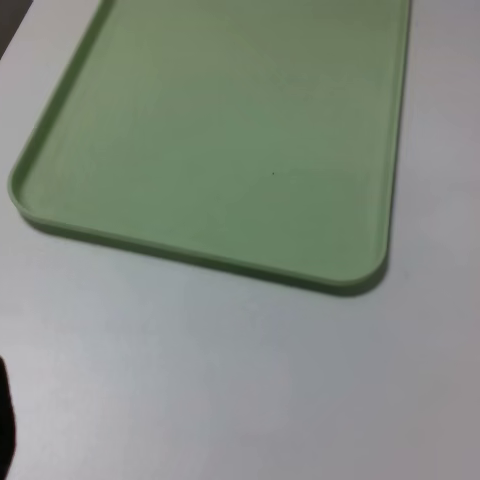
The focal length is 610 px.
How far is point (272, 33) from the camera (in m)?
0.474
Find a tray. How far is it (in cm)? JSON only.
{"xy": [226, 129], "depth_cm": 41.9}
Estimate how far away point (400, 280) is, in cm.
36.3
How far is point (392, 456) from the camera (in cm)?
30.9
